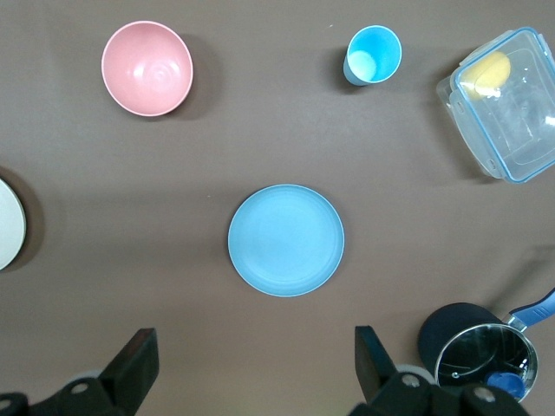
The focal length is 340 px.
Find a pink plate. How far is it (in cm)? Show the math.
Location: (147, 64)
Edges: (115, 100), (178, 36)
Apparent span = √((178 - 115)² + (100 - 36)²) = 90 px
Real span ≈ 13.7 cm
Distance = focal length · real span / apparent span = 340 · 13.7 / 90 = 51.8 cm
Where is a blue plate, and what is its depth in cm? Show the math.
Location: (286, 238)
Edges: (228, 240), (343, 240)
Apparent span = 343 - 228 = 115 px
Real span ≈ 20.2 cm
Distance = focal length · real span / apparent span = 340 · 20.2 / 115 = 59.7 cm
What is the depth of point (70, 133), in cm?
56.6
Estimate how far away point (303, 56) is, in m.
0.547
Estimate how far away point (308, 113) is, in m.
0.563
